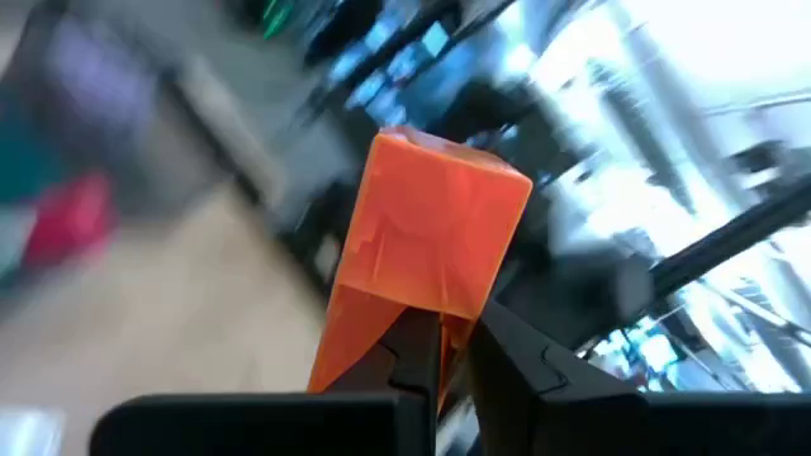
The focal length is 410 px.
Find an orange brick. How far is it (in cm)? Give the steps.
Position in the image: (431, 253)
Edge pixels: (341, 254), (488, 295)
Size in pixels = sqrt((488 - 341)**2 + (295 - 254)**2) = 153 px
Real size ~ 3.3 cm
Distance = focal length * real size / size in pixels = 410 * 3.3 / 153 = 8.8 cm
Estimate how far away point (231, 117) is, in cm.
73.6
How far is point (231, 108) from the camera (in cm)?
75.6
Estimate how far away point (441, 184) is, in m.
0.083
